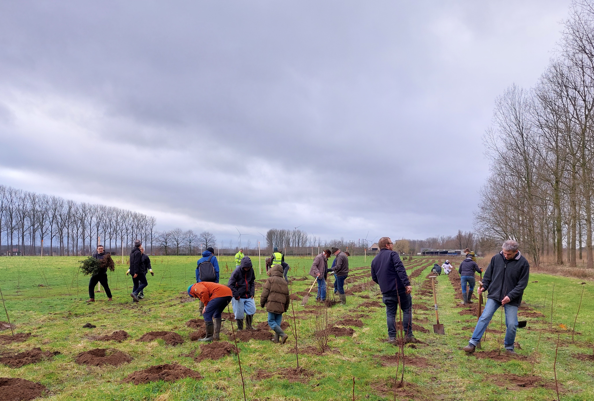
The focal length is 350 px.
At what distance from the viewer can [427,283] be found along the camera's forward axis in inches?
810

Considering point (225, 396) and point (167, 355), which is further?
point (167, 355)

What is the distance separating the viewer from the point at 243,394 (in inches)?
187

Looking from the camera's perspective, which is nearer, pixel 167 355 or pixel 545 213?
pixel 167 355

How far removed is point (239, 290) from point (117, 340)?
271cm

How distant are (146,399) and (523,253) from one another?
1691 inches

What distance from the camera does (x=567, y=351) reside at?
6816mm

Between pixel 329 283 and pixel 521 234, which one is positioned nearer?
pixel 329 283

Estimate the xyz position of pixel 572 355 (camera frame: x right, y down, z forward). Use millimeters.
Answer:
(5174, 2898, 6488)

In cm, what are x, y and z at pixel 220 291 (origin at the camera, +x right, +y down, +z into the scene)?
(-158, 189, 721)

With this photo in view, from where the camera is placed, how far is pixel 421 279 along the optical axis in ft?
76.7

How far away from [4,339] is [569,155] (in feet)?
100

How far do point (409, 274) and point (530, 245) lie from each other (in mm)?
15138

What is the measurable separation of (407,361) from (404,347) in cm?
79

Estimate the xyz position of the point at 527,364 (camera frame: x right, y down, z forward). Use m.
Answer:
(3.90, 2.77, 5.87)

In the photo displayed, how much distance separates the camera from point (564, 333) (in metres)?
8.27

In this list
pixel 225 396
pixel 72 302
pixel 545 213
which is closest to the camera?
pixel 225 396

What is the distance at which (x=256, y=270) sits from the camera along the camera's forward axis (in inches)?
1160

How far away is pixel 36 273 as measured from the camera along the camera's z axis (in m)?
23.3

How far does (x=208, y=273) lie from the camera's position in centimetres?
944

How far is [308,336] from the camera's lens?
7.93 metres

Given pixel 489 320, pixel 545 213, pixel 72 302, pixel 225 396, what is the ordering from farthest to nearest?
pixel 545 213, pixel 72 302, pixel 489 320, pixel 225 396

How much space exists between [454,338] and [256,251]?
6598 centimetres
